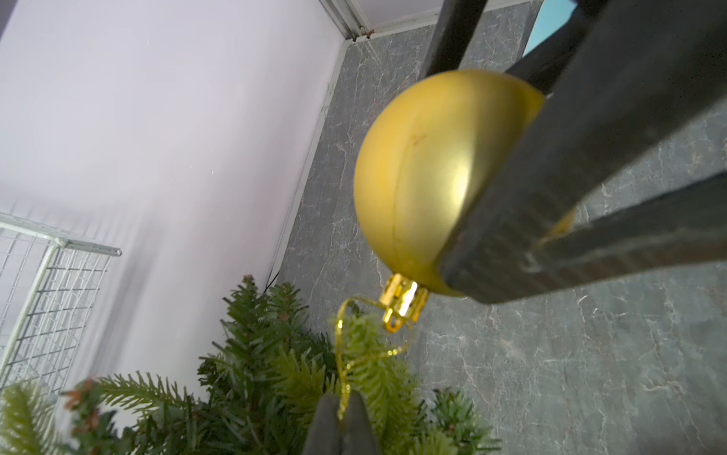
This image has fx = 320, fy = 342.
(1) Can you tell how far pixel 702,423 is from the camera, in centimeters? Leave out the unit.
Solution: 25.4
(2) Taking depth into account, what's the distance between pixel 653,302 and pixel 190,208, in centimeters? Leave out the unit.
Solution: 48.7
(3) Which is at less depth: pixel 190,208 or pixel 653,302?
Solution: pixel 653,302
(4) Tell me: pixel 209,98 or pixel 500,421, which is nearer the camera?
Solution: pixel 500,421
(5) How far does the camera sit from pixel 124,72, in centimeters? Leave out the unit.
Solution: 32.6
